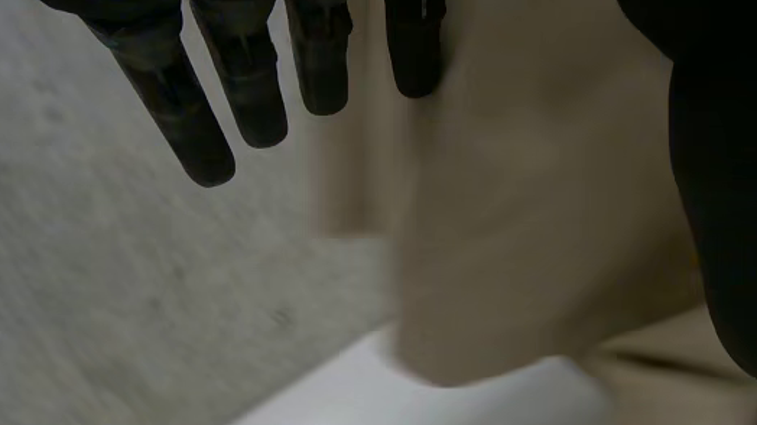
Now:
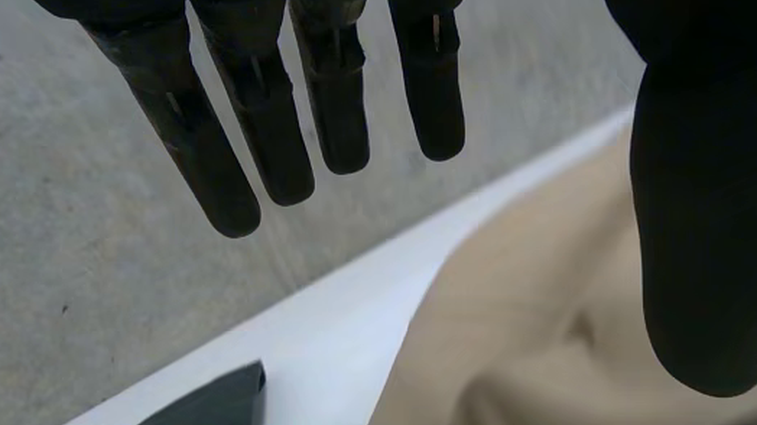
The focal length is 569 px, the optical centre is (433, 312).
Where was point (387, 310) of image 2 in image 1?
out of view
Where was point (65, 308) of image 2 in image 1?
out of view
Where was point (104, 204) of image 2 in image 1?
out of view
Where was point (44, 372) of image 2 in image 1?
out of view
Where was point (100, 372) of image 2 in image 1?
out of view
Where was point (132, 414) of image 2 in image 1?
out of view
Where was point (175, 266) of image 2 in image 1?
out of view
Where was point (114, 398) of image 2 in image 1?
out of view
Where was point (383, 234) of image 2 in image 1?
[249, 403]
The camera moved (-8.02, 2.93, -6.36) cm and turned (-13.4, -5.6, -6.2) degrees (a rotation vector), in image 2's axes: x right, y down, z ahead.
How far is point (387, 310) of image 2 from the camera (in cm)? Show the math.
Match in image 1: out of view, so can't triangulate
Depth ≈ 47.4 cm
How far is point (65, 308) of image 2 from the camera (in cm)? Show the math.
Match in image 1: out of view, so can't triangulate
Depth ≈ 55.3 cm
